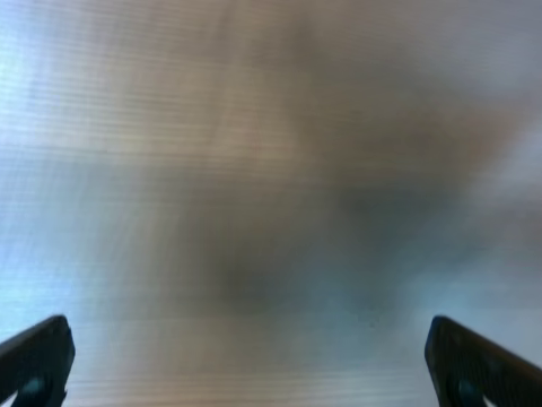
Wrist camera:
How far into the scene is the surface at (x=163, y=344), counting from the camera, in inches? 7.9 inches
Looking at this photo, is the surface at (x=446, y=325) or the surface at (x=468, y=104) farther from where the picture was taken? The surface at (x=468, y=104)
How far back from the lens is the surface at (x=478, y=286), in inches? 9.8 inches
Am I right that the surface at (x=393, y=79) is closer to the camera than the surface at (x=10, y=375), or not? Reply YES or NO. NO
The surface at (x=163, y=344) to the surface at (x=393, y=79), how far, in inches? 7.4 inches
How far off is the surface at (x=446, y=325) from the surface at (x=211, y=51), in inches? 5.5 inches
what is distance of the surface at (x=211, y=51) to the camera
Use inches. 6.4 inches
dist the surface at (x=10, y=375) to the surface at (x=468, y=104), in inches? 8.9 inches
